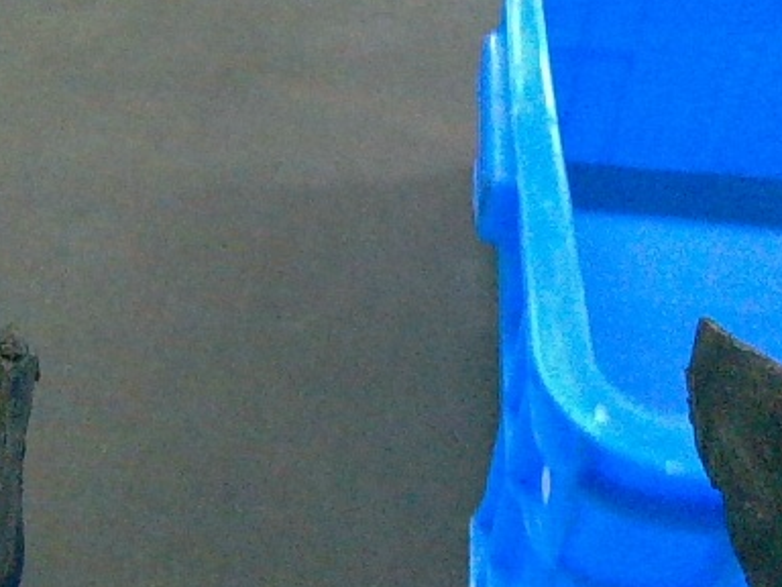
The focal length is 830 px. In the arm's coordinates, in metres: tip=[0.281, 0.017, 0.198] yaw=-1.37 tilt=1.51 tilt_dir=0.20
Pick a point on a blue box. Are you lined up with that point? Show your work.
Blue box: at (703, 80)
Where the gripper would land if it went straight down: below the picture
Error right in the picture ≈ 0.216 m
Error up in the picture ≈ 0.337 m
Picture right, in the arm's axes = (cos(yaw), sin(yaw)) = (cos(-1.37), sin(-1.37)) = (0.199, -0.980)
Picture up, in the arm's axes = (-sin(yaw), cos(yaw)) = (0.980, 0.199)
Move = error right × picture right + error up × picture up = 0.216 × (0.199, -0.980) + 0.337 × (0.980, 0.199) = (0.373, -0.145) m
Target = tip + move = (0.281, 0.017) + (0.373, -0.145) = (0.654, -0.128) m
Length of the move = √(0.373² + (-0.145)²) = 0.400 m
Lined up (within 0.02 m)? 0.400 ≥ 0.02, so no
